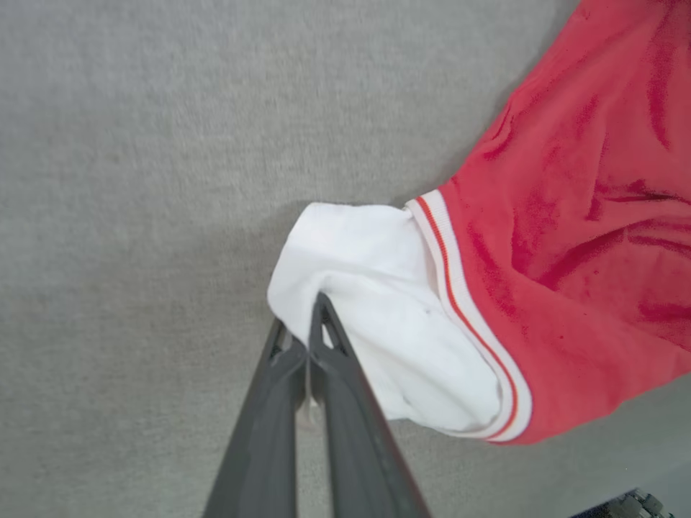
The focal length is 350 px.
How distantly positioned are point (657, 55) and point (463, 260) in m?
0.203

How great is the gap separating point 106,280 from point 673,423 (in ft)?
1.204

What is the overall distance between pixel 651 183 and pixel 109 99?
0.983 ft

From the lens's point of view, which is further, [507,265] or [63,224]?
[507,265]

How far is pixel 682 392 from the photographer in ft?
0.857

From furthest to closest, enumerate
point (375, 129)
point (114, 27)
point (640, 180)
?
point (640, 180)
point (375, 129)
point (114, 27)

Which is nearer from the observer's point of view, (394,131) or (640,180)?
(394,131)

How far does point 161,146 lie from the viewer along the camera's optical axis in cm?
13.4

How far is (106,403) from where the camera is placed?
13.5 cm

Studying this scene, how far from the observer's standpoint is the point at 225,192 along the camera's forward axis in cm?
14.5

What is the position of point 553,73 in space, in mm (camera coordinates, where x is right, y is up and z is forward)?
(120, 107, 208)

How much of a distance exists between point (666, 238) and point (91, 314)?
329 mm

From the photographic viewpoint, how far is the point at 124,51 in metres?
0.126

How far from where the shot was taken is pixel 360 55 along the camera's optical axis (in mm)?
163

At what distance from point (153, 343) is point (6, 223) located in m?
0.070

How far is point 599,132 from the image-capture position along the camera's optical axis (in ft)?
0.708

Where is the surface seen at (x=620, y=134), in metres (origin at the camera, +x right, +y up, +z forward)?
(0.170, 0.078, 0.227)

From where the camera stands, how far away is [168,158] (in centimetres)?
13.6

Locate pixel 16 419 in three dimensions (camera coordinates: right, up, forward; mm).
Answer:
(-128, -64, 124)

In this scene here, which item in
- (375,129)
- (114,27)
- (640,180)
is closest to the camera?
(114,27)

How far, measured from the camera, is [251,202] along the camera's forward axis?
0.491 feet

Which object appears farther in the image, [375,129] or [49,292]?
[375,129]

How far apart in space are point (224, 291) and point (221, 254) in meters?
0.016
